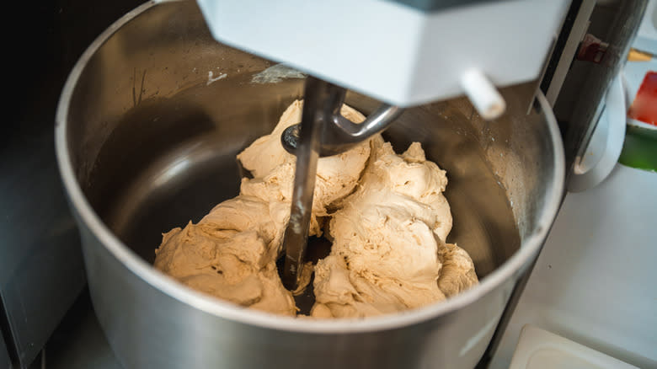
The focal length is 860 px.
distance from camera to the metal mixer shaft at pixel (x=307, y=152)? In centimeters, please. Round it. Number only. 74
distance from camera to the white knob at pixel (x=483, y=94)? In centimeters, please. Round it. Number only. 57
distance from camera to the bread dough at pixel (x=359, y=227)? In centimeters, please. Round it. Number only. 88
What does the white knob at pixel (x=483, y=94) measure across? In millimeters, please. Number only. 18
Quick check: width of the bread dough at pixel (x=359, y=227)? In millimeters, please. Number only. 289
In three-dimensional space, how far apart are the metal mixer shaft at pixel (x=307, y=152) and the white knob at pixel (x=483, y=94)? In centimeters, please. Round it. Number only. 21
